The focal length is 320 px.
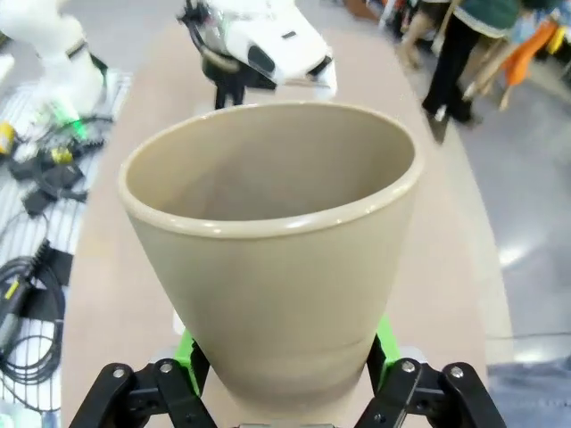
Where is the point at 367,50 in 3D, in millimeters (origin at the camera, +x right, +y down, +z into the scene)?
(192, -421, 683)

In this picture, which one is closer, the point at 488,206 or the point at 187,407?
the point at 187,407

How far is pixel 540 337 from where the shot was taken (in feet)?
4.447

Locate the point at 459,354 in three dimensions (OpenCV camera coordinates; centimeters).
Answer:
(25.2, 18.8, 39.9)

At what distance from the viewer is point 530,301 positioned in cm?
144.3

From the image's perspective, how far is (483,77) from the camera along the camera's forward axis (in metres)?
1.649

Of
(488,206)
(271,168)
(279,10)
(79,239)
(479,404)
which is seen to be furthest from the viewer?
(488,206)

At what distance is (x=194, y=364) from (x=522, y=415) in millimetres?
903

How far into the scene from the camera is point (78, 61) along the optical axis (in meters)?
0.520

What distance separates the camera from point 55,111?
0.566 meters

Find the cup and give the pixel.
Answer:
(277, 259)

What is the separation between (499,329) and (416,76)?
178.6 centimetres

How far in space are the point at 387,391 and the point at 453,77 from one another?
1943 millimetres

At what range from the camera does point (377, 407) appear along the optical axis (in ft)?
0.249

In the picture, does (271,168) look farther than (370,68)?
No

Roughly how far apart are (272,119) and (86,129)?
0.683 metres

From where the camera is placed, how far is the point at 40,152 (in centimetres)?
53.9

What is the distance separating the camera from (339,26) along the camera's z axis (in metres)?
2.283
